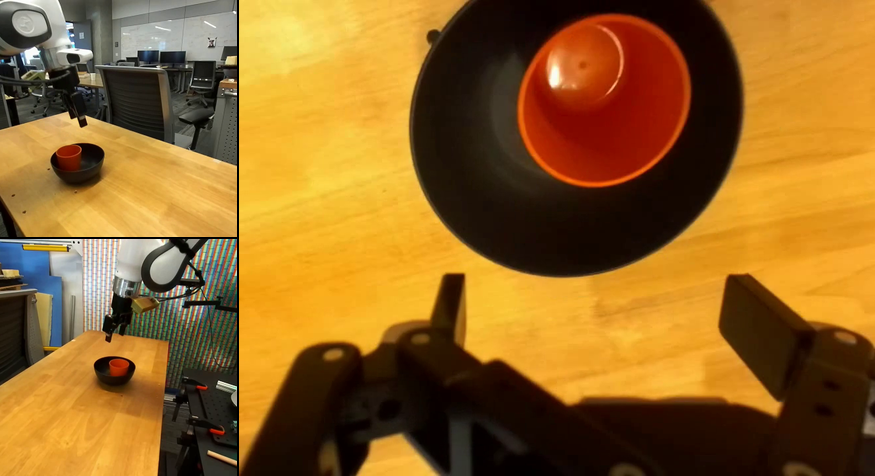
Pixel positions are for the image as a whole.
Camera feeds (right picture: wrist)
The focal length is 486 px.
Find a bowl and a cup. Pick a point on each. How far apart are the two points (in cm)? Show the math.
Bowl: at (556, 232), depth ≈ 32.9 cm
Cup: at (610, 133), depth ≈ 28.9 cm
Gap across the image ≈ 6.5 cm
Depth gap = 32.9 − 28.9 = 4.0 cm
Total distance = √(gap across the image² + depth gap²) = √(6.5² + 4.0²) = 7.6 cm
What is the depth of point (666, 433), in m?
0.087
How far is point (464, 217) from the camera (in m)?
0.313
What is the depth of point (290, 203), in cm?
35.8
